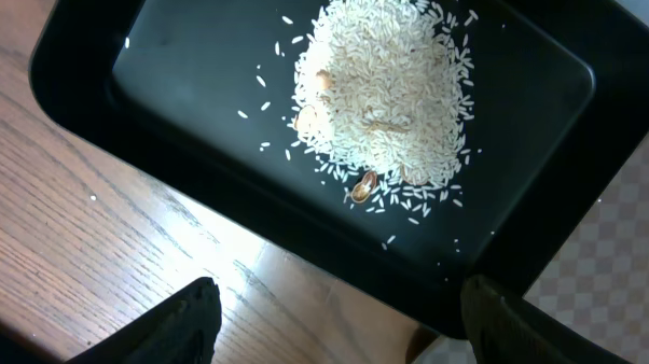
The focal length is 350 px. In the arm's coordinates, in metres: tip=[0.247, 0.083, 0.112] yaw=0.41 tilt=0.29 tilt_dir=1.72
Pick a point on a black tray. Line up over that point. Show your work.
Black tray: pixel (148, 98)
Spot straight below the gripper: (323, 191)
Error right in the image ≈ -0.099 m
Error up in the image ≈ 0.055 m
Image right, in the arm's axes = (cos(yaw), sin(yaw)) = (cos(0.41), sin(0.41)) = (0.917, 0.399)
Image up, in the arm's axes = (-sin(yaw), cos(yaw)) = (-0.399, 0.917)
Move = error right * image right + error up * image up = -0.099 * (0.917, 0.399) + 0.055 * (-0.399, 0.917) = (-0.113, 0.011) m
Target = tip + move = (0.247, 0.083) + (-0.113, 0.011) = (0.134, 0.094) m
Distance to move = sqrt((-0.113)^2 + 0.011^2) = 0.114 m
Lined up before the move (within 0.02 m)? 0.114 >= 0.02, so no
